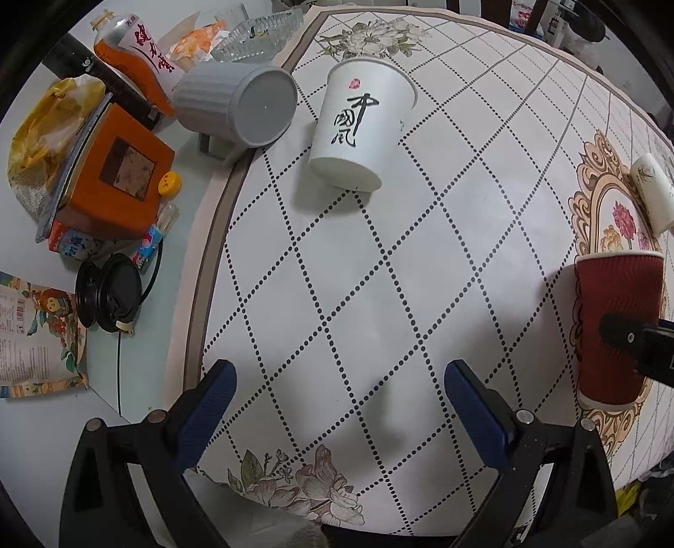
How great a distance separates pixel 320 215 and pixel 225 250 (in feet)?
0.276

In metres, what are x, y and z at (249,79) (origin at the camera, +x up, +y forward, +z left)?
(0.145, 0.145, 0.065)

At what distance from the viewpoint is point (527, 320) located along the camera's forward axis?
0.488 feet

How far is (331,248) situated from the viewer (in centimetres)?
18.4

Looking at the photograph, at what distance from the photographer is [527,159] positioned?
170 millimetres

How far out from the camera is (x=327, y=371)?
0.168 m

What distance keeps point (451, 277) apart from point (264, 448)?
19.0cm

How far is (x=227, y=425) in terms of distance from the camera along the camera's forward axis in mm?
172

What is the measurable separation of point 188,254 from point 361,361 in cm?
17.4

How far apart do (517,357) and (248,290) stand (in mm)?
205

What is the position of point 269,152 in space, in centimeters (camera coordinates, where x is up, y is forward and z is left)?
(11.1, 21.3, 6.1)

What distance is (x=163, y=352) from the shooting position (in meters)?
0.201

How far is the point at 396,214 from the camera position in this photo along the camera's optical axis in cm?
18.1

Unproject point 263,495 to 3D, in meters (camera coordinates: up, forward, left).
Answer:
(-0.186, 0.154, 0.064)

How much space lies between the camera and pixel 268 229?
0.197 meters

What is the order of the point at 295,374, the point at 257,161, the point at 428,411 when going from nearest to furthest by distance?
the point at 428,411 → the point at 295,374 → the point at 257,161

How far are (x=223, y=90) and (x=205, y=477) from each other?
1.097 ft

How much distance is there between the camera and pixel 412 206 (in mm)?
180

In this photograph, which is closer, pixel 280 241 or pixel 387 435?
pixel 387 435

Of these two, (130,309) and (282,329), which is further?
(130,309)

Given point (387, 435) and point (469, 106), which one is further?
point (469, 106)

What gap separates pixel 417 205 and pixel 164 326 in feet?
0.808

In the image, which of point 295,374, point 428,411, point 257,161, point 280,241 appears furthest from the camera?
point 257,161
